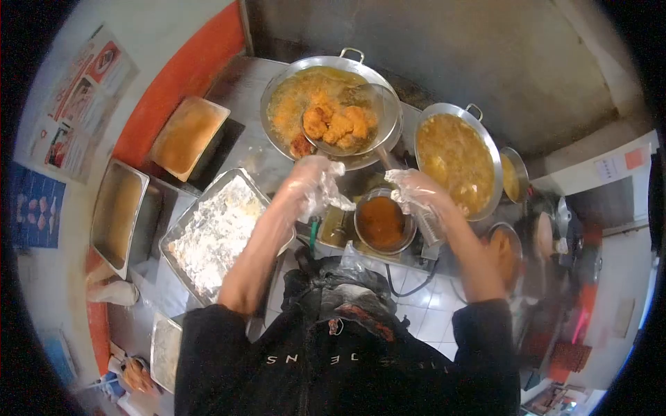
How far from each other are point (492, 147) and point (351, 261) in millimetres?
798

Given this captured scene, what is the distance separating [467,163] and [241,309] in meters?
0.871

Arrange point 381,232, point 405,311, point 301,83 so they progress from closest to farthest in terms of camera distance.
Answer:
point 301,83 < point 381,232 < point 405,311

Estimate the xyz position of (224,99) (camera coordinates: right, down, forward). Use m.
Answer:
(-0.553, -0.501, 0.842)

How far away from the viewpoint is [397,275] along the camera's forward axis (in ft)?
4.891

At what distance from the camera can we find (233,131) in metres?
0.844

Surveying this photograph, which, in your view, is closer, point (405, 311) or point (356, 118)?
point (356, 118)

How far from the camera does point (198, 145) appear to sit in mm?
726

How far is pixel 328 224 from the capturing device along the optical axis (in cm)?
95.9

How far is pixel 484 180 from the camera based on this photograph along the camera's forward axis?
0.743 meters

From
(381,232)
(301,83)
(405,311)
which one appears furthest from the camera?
(405,311)

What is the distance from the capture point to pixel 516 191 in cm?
102.2

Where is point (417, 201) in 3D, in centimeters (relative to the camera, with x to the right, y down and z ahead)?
(14.7, -0.3, 38.1)

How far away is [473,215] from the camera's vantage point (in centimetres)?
71.2

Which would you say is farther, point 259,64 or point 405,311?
point 405,311

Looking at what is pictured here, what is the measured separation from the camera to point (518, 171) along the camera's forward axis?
100.5 centimetres

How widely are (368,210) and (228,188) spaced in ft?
1.676

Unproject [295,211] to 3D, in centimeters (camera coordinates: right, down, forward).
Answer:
(-6.7, 1.4, 33.0)

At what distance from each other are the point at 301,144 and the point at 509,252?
3.785 ft

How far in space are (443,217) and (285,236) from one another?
277 millimetres

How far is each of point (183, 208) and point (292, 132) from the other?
41.6cm

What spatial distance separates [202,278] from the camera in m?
0.522
